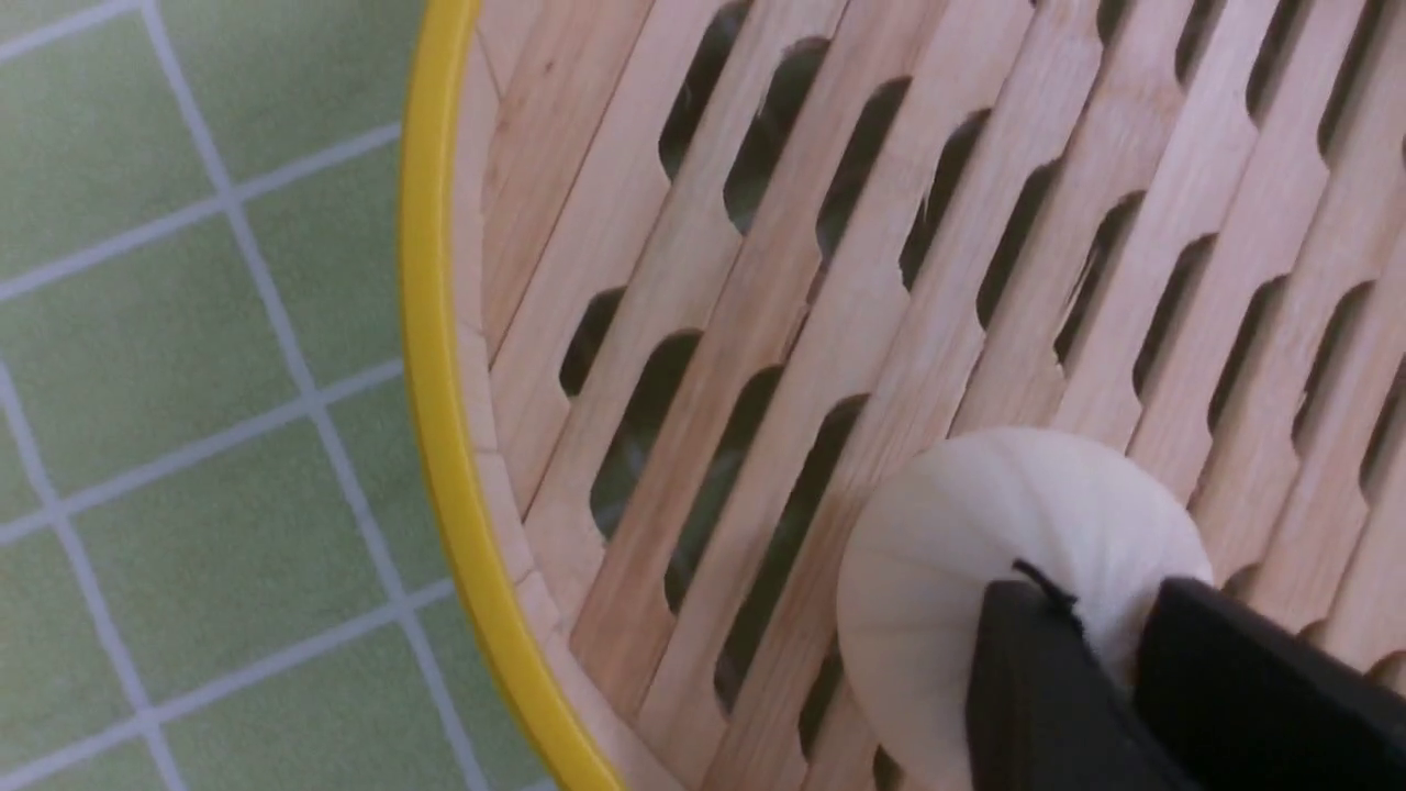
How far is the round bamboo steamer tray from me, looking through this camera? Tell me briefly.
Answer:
0.148 metres, roughly.
